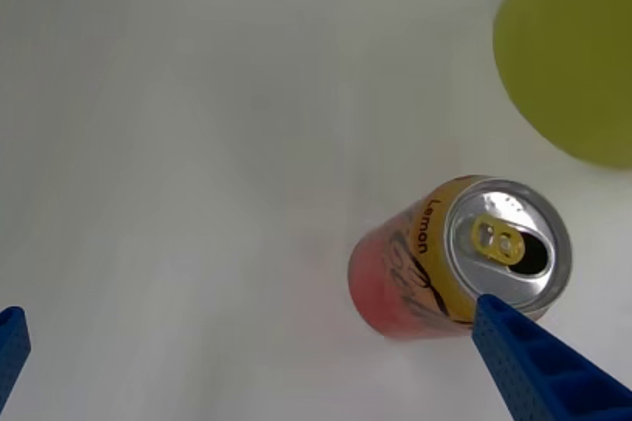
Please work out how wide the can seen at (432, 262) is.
approximately 5.9 centimeters
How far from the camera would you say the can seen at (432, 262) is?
approximately 24.1 centimeters
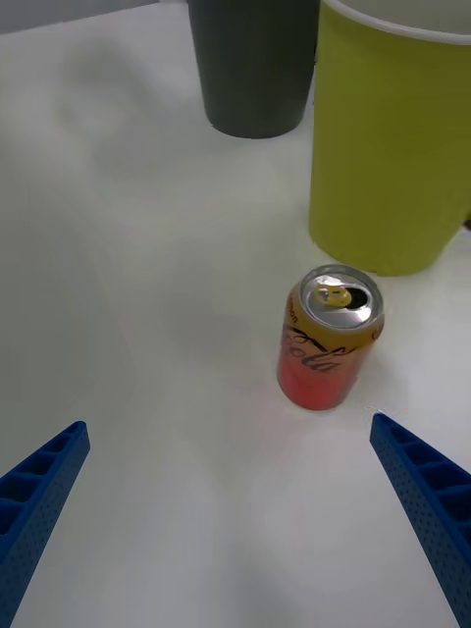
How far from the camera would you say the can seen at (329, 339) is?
approximately 24.2 centimeters
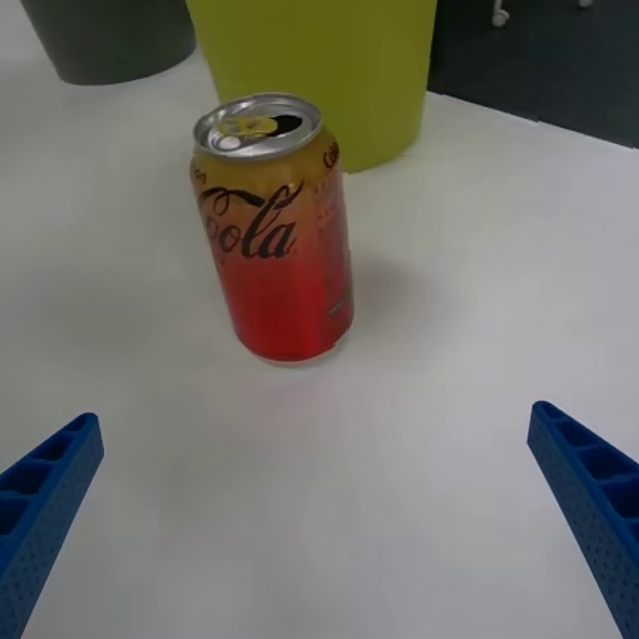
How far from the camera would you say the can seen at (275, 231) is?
approximately 24.4 centimeters
